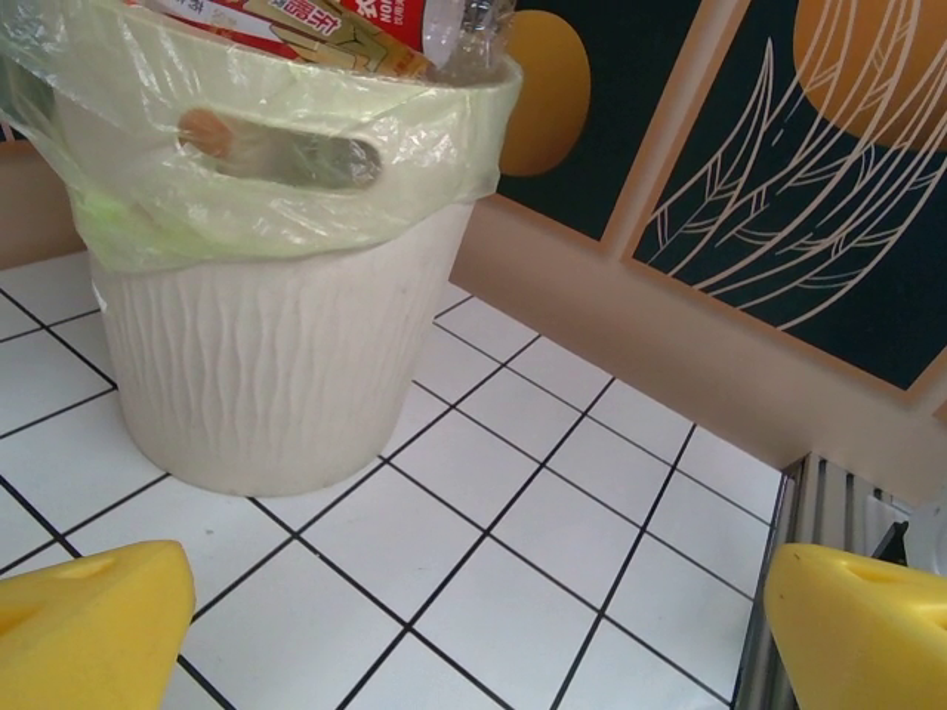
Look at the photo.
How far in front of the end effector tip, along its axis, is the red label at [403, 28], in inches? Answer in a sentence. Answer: Measured along the approach axis, the fingertips are short of the red label at [403, 28] by 12 in.
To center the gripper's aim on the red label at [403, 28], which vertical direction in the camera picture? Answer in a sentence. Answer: To point straight at the red label at [403, 28], the robot's hand shifts in its camera picture up.
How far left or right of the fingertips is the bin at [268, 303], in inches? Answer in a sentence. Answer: For the fingers to line up with the bin at [268, 303], the hand should shift 4 in left.
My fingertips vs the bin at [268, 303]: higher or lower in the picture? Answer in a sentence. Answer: In the picture, the fingertips appear lower than the bin at [268, 303].
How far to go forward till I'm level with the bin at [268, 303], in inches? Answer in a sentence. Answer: The along-axis distance from the fingertips to the bin at [268, 303] works out to 8 in.
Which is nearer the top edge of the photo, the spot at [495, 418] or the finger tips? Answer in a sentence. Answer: The spot at [495, 418] is nearer the top of the photo than the finger tips.
